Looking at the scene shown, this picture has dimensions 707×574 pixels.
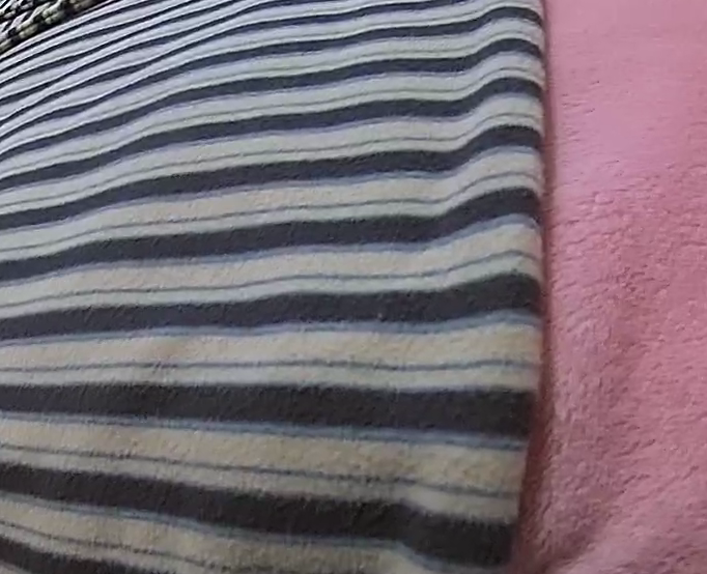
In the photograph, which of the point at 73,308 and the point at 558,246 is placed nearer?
the point at 558,246

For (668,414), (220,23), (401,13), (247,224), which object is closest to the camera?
(668,414)

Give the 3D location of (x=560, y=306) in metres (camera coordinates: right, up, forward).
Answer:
(0.034, -0.002, 0.103)

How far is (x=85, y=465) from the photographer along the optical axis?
0.12 meters

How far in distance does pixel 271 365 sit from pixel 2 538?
0.08m

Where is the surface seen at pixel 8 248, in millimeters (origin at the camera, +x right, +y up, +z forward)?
(-99, 17, 166)

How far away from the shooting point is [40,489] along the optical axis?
12.0cm

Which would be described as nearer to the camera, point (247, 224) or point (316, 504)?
point (316, 504)

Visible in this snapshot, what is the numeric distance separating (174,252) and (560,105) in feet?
0.30

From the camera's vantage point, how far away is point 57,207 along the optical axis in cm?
16.9

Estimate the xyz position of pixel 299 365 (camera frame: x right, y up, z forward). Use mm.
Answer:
(-9, -13, 108)

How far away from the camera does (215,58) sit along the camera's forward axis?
0.19 m

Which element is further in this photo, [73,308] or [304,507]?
[73,308]

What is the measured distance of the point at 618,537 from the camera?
0.09 meters

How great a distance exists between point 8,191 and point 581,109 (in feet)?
0.56

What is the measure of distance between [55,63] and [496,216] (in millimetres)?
245

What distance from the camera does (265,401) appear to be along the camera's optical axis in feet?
0.35

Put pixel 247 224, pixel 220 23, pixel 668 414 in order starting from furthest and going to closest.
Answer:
pixel 220 23 → pixel 247 224 → pixel 668 414

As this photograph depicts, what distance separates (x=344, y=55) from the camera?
0.554ft

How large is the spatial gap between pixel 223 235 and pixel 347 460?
59mm

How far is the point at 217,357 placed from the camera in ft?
0.38

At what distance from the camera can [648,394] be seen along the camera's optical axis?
0.09m
